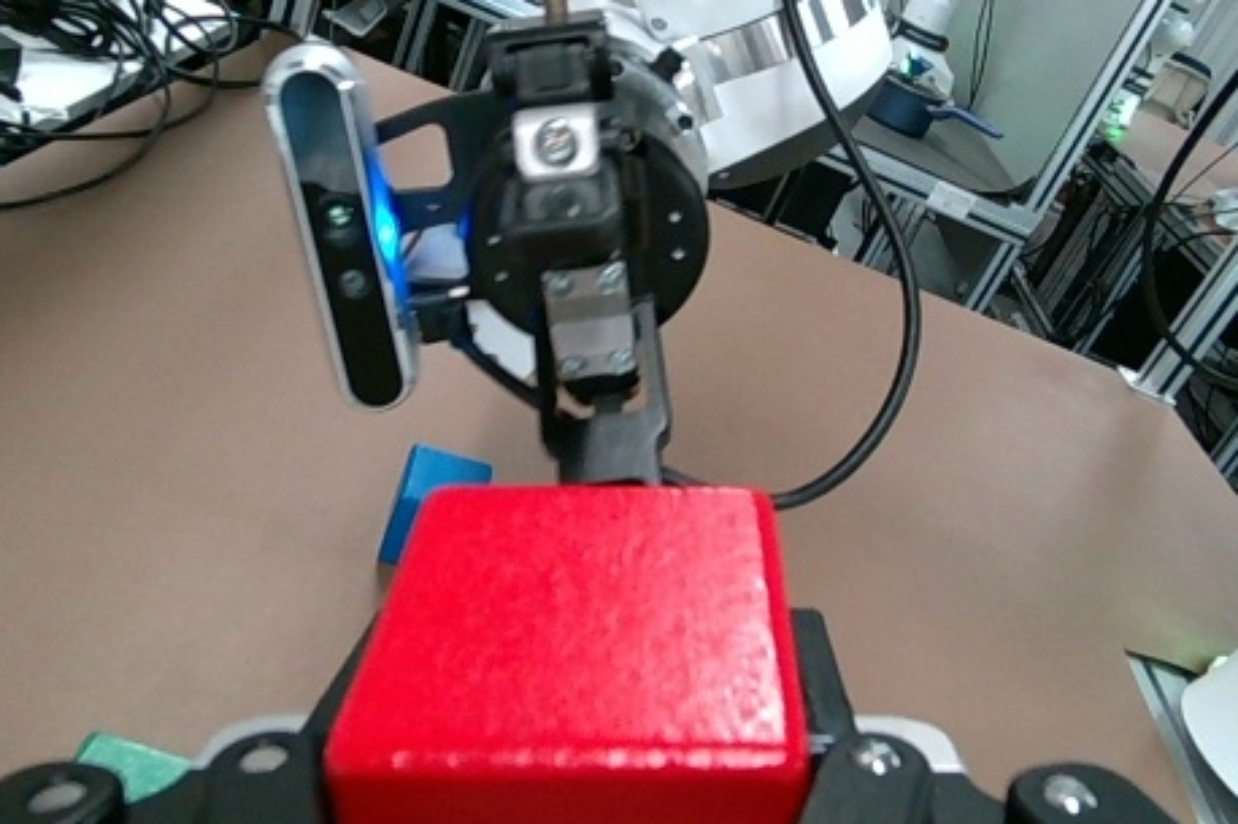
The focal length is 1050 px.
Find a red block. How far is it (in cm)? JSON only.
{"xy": [574, 717], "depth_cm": 10.3}
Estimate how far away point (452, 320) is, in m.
0.350
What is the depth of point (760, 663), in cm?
11.2
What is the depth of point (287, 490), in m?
0.608
